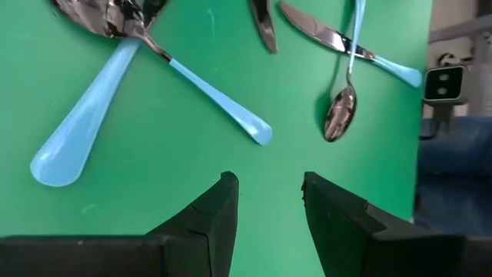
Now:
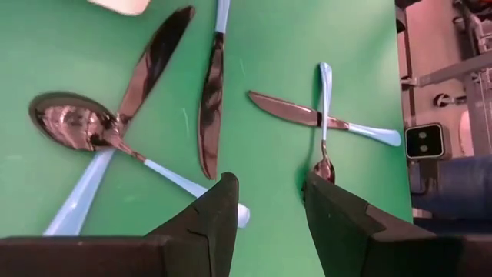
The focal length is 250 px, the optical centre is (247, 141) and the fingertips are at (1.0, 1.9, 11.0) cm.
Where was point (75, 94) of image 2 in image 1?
out of view
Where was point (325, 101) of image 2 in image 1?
[356, 25]
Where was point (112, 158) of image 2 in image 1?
[136, 52]
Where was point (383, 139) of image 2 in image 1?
[405, 78]
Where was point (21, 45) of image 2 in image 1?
out of view
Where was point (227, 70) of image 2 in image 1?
out of view
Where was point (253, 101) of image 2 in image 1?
[283, 12]
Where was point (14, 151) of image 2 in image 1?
[19, 30]
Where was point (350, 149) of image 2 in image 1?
[371, 82]
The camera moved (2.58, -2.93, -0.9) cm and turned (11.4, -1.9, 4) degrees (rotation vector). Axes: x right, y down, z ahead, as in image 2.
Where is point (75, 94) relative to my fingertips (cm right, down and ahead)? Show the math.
Same point in image 1: out of view, so can't triangulate
Estimated depth ≈ 16.3 cm
Right of the camera ≈ -11.4 cm
Down from the camera ≈ -3.1 cm
Offset = (right, down, depth) - fingertips = (-11.4, -3.1, 16.3) - (1.0, 1.9, 11.0) = (-12.4, -5.0, 5.3) cm
Between the fingers? no
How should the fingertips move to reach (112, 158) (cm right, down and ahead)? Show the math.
Same point in image 1: (136, 52)
Lens distortion: small
Corrected for the turn = (136, 52) rotated by (-11.4, 1.9, -4) degrees = (147, 113)
Parallax in y = 113 - 158 = -45 px
Pixels from centre = 113 - 141 = -28 px
Depth = (focal length · move down - pixels from centre · move ahead) / parallax = (250 · (-2.93) - (-28) · (-0.9)) / (-45) = (-732.5 - 25.2) / (-45) = -757.7 / (-45) = 16.8 cm
Right of the camera = (x - centre x) · depth / focal length = (112 - 247) · 16.8 / 250 = -9.1 cm
Down from the camera = (y - centre y) · depth / focal length = (158 - 141) · 16.8 / 250 = 1.1 cm
Offset = (right, down, depth) - fingertips = (-9.1, 1.1, 16.8) - (1.0, 1.9, 11.0) = (-10.1, -0.8, 5.8) cm
Between the fingers? no
